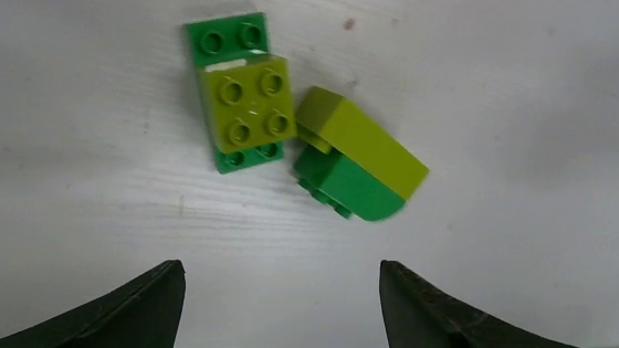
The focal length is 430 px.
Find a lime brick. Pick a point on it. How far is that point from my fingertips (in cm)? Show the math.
Where the fingertips would meet: pixel (279, 269), depth: about 14.9 cm
Lime brick: pixel (331, 122), depth: about 18.1 cm
Ahead = object depth - fingertip depth = 18.1 - 14.9 = 3.2 cm
Right of the fingertips: about 2.0 cm
Down from the fingertips: about -5.8 cm
Distance = sqrt(ahead^2 + right^2 + down^2) = sqrt(3.2^2 + 2.0^2 + (-5.8)^2) = 6.9 cm
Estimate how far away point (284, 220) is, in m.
0.231
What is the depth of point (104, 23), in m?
0.162
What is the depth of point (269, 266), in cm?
24.0
